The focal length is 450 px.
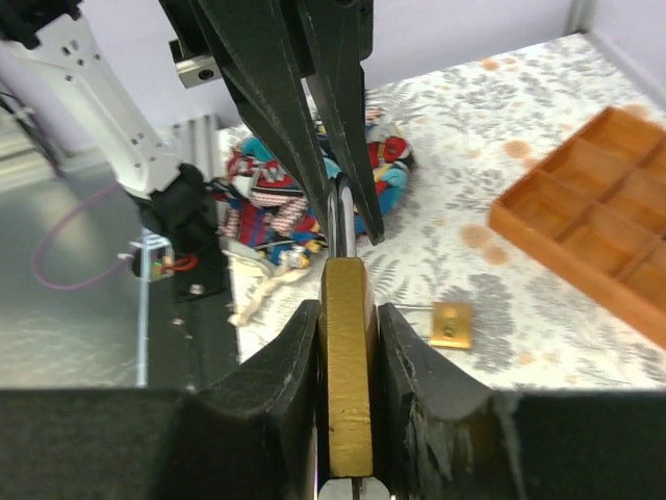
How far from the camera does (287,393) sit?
7.8 centimetres

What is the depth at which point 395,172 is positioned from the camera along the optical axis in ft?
1.934

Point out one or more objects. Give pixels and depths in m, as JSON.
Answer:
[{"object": "wooden compartment tray", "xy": [629, 219], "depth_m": 0.566}, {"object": "brass padlock", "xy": [349, 355], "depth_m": 0.097}]

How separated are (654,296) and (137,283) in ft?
2.201

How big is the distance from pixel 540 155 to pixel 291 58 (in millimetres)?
631

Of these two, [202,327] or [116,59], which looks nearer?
[202,327]

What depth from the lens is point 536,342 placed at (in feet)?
1.647

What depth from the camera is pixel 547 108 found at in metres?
0.717

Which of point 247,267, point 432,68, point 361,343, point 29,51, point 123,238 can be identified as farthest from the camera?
point 432,68

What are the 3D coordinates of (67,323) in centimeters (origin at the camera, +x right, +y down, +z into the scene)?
(-36.7, 10.2, 63.7)

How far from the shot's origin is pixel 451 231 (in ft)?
2.006

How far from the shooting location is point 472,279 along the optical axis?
22.17 inches

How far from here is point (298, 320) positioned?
0.401 ft

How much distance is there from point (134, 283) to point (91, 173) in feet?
0.951

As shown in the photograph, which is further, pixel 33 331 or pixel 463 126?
pixel 463 126

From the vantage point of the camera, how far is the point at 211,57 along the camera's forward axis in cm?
17.5

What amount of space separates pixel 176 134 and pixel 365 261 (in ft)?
1.536

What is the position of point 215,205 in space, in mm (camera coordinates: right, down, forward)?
(-171, -65, 671)
